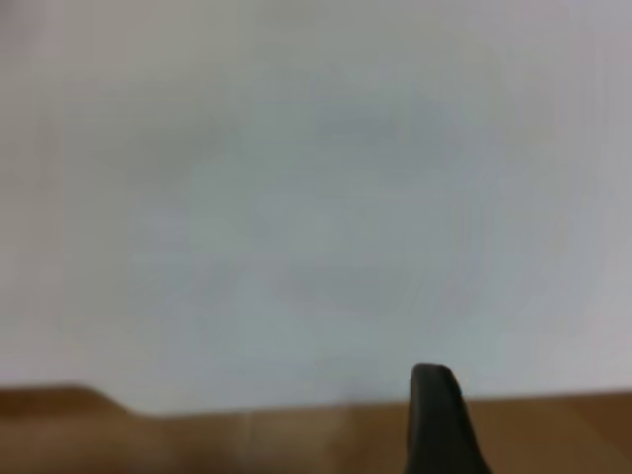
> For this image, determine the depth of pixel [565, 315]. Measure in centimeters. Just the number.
45.1
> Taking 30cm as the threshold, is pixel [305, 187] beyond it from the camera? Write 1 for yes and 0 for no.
1
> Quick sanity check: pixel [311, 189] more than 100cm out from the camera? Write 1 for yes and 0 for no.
0
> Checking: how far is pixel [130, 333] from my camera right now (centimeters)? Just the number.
43.5
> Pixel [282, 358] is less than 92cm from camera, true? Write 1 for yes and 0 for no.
1
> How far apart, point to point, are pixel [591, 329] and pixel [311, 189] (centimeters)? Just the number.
23.3
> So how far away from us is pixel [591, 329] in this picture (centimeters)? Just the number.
45.0
